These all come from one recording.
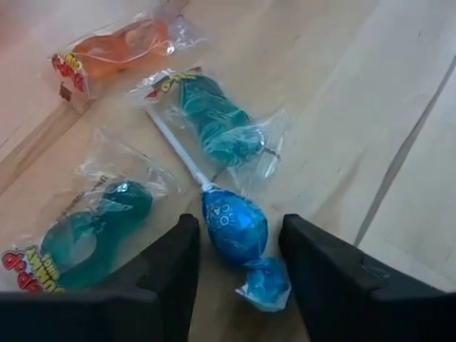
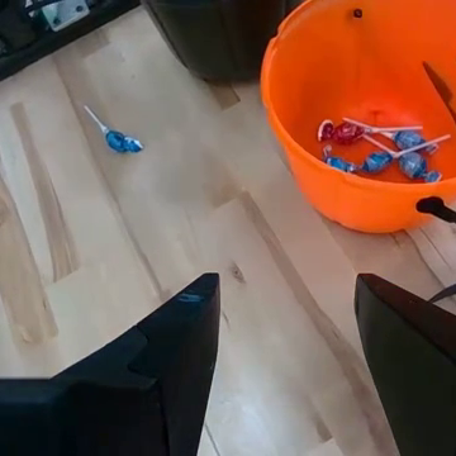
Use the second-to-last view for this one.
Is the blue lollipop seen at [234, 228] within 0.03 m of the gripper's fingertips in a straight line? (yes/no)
yes
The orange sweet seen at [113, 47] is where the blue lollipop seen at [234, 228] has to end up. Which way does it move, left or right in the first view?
left
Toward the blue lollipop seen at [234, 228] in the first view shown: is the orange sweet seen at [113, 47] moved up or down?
down
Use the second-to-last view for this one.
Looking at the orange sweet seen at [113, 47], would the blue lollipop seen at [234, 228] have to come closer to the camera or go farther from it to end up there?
farther
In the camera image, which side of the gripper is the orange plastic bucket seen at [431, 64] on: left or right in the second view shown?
right
